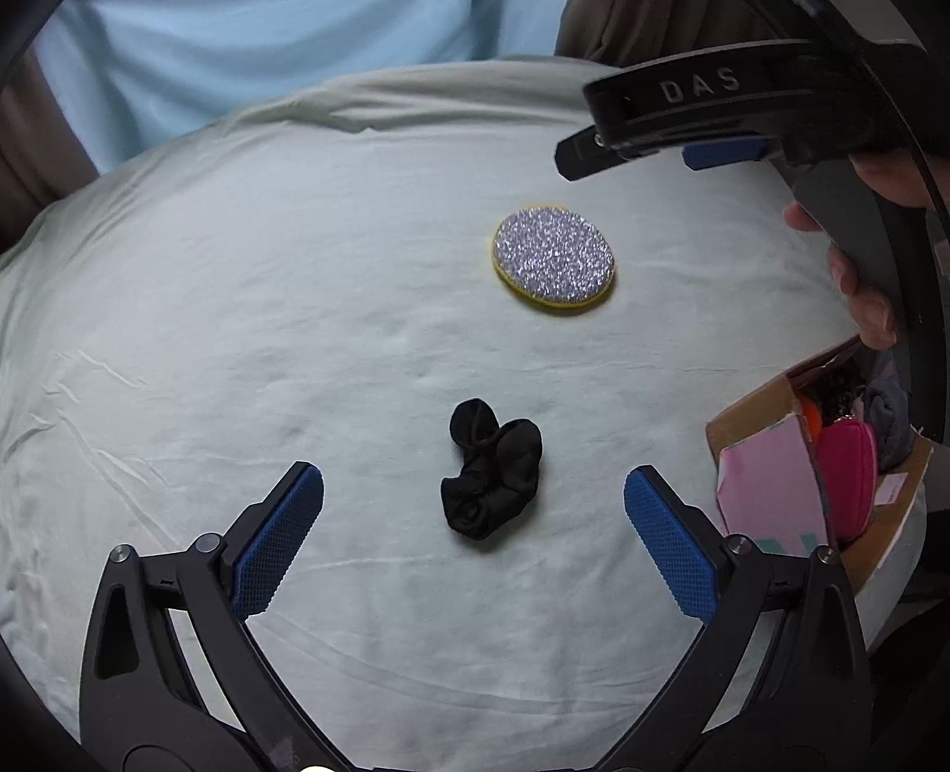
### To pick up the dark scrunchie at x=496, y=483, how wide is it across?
46 mm

